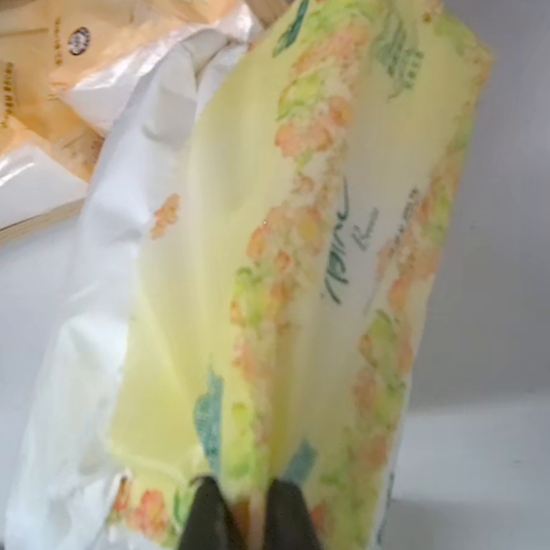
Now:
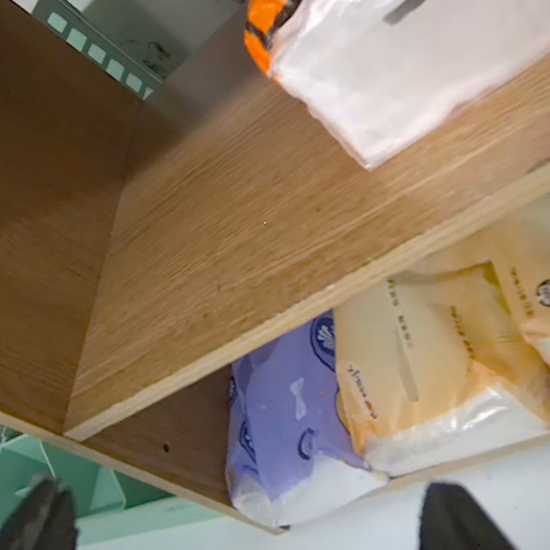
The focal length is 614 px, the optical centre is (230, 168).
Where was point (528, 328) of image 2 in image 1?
[53, 78]
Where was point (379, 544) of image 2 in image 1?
out of view
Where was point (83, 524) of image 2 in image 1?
out of view
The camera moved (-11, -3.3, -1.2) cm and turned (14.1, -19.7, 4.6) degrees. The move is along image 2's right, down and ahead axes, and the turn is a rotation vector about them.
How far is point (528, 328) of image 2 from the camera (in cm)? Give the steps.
Same point in image 1: (53, 78)
Lens distortion: small, but non-square pixels can throw off triangulation
Depth ≈ 26.2 cm
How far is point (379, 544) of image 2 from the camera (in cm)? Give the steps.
Same point in image 1: out of view, so can't triangulate
Depth ≈ 33.7 cm
